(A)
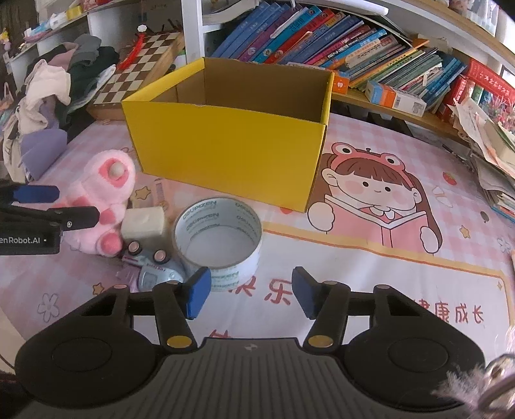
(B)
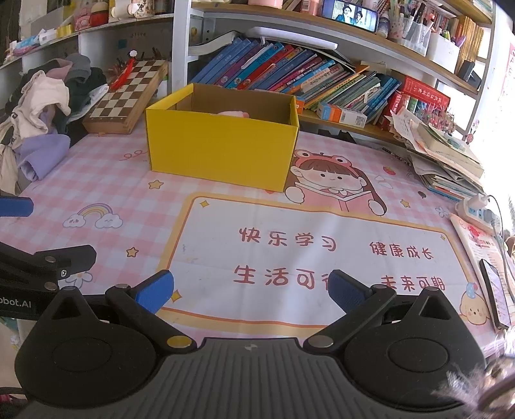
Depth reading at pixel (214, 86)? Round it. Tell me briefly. Estimated at 48 cm.
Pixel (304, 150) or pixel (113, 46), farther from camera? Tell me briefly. Pixel (113, 46) is the more distant one.
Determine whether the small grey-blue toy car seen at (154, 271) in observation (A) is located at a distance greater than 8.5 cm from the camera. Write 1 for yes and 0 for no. 1
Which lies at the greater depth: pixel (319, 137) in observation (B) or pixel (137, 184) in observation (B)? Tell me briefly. Pixel (319, 137) in observation (B) lies farther out.
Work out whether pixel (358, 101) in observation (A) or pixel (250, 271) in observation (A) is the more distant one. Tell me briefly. Pixel (358, 101) in observation (A), it's more distant.
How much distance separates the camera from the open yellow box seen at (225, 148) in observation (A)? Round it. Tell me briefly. The depth is 24 cm.
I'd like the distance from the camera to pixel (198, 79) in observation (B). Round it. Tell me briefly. Pixel (198, 79) in observation (B) sits about 63 cm away.
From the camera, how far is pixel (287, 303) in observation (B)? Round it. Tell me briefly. Around 25 cm.
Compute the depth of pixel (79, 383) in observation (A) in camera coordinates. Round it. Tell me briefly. That's 3 cm.
